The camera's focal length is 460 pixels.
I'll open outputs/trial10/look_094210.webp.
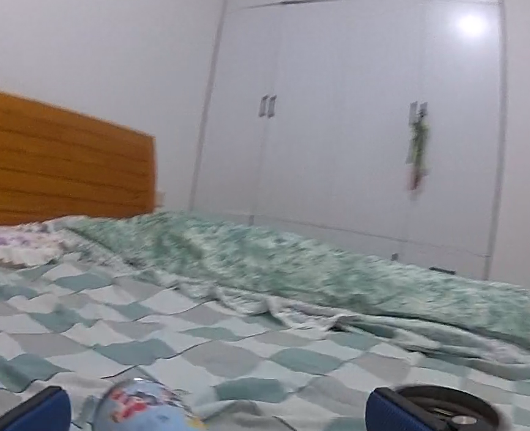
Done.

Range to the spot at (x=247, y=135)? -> Somewhere near 2.66 meters.
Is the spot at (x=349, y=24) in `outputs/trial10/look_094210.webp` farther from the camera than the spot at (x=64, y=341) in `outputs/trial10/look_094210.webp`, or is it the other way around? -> I think the spot at (x=349, y=24) in `outputs/trial10/look_094210.webp`.
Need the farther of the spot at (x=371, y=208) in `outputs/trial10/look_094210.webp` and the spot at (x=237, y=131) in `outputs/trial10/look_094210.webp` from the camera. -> The spot at (x=237, y=131) in `outputs/trial10/look_094210.webp` is further away.
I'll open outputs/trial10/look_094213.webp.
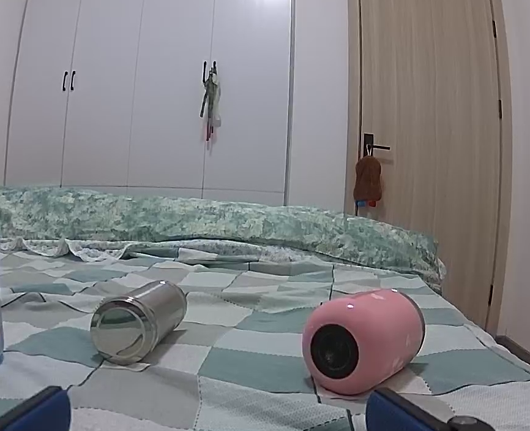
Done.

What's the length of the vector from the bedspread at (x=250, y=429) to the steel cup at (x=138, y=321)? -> ~0.17 meters
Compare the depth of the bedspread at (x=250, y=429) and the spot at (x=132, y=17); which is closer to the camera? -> Going with the bedspread at (x=250, y=429).
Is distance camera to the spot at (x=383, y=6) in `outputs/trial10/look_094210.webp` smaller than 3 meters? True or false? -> true
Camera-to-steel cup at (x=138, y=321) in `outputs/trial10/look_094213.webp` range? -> Depth: 0.39 meters.
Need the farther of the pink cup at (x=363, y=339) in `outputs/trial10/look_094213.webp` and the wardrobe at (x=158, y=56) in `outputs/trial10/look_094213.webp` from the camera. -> The wardrobe.
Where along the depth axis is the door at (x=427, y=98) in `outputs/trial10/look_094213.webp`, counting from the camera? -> Close to 2.32 meters.
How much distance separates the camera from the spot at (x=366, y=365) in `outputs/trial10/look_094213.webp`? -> I'd estimate 0.34 meters.
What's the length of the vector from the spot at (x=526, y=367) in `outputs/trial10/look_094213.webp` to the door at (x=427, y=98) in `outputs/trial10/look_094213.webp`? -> 2.19 meters
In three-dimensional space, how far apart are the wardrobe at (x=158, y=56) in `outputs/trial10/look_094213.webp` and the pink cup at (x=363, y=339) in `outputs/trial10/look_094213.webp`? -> ~2.43 meters
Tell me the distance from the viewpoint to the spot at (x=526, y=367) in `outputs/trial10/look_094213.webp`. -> Maybe 0.37 meters.
